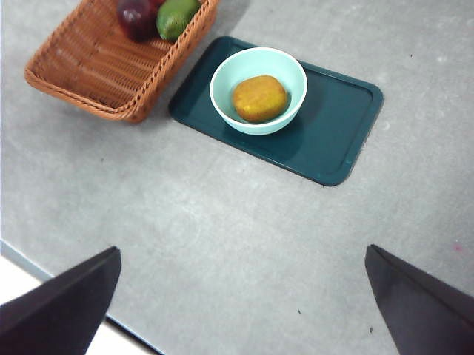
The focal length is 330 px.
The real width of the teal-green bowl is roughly 12.2 cm.
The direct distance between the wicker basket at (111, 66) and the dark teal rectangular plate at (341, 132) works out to 35.8 cm.
